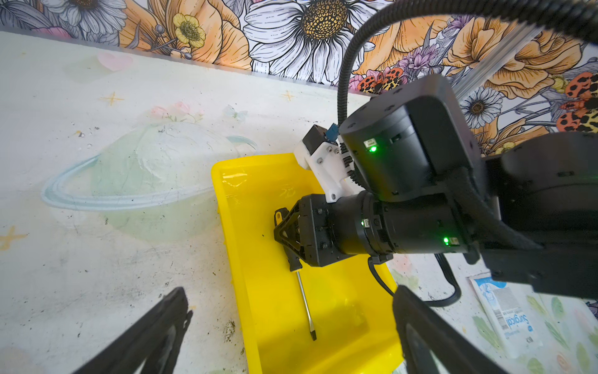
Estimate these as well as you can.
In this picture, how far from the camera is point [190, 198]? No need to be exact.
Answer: about 30 cm
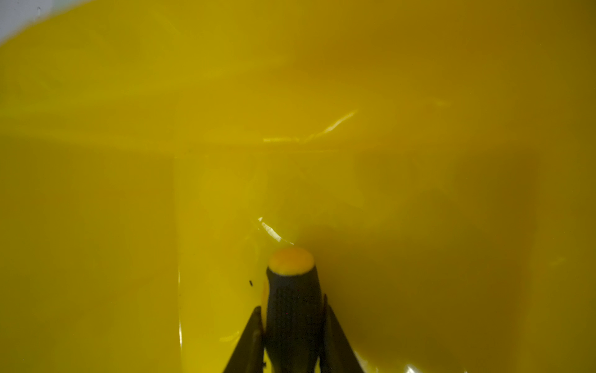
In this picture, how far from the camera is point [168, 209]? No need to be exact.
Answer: about 11 cm
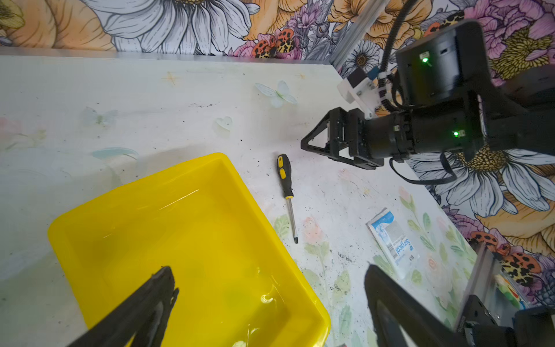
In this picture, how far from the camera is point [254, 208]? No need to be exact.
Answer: about 25 cm
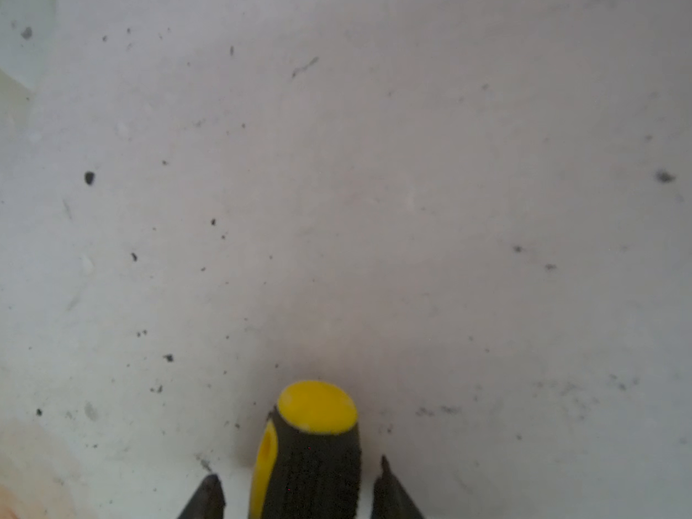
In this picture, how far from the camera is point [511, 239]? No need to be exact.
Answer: about 9 cm
